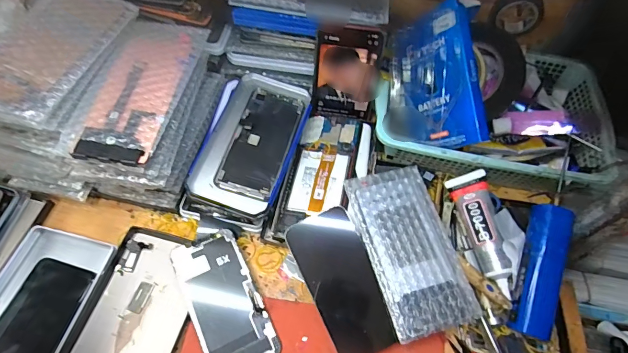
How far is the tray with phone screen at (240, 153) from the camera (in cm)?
45.5
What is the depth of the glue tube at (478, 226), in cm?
42.6
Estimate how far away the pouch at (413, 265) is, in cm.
41.1
